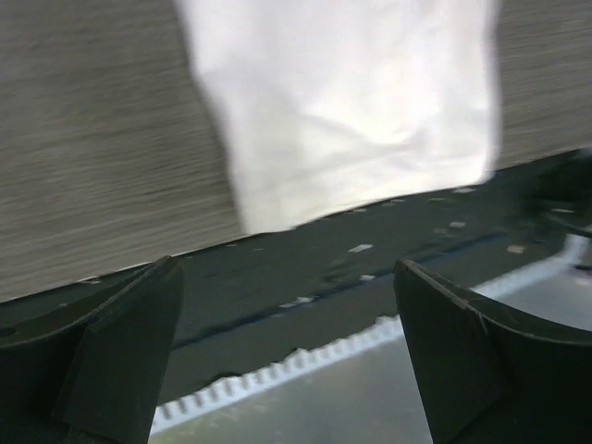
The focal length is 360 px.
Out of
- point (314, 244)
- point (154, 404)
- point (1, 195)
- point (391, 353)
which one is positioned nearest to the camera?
point (154, 404)

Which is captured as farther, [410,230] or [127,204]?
[410,230]

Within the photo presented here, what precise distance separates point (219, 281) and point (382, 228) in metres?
0.120

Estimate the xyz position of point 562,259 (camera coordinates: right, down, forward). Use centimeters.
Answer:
(26.7, 3.6, 36.0)

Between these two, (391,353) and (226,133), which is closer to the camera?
(226,133)

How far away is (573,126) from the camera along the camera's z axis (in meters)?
0.299

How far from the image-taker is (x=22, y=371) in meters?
0.061

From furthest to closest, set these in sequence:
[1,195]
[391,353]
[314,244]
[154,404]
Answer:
1. [391,353]
2. [314,244]
3. [1,195]
4. [154,404]

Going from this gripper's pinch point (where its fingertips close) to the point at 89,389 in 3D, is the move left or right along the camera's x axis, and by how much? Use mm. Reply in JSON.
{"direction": "left", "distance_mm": 43}

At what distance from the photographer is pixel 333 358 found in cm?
29.0

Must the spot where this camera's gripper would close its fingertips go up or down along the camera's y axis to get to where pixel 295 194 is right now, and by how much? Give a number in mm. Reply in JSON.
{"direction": "up", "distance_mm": 36}

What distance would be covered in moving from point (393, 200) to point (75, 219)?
197 millimetres

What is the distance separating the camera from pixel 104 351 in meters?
0.086

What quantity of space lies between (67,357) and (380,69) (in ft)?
0.678

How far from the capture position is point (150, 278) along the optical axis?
11.6cm

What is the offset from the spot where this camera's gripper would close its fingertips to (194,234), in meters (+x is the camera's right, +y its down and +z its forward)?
(-0.057, -0.012, 0.064)

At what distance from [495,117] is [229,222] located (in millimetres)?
207

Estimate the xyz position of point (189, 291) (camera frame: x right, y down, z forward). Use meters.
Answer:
(-0.066, 0.042, 0.224)

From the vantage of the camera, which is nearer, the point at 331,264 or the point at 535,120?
the point at 331,264

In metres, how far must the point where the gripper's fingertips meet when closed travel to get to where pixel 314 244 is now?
0.098

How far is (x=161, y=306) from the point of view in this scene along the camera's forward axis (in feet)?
0.406

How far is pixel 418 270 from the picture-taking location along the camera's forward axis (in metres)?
0.126

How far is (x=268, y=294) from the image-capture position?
24.6 centimetres

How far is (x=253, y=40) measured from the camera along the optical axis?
0.187 m

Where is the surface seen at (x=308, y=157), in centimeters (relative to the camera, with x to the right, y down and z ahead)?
(0.7, -3.9, 21.6)

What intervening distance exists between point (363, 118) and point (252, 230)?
96 mm

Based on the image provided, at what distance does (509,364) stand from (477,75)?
8.30 inches
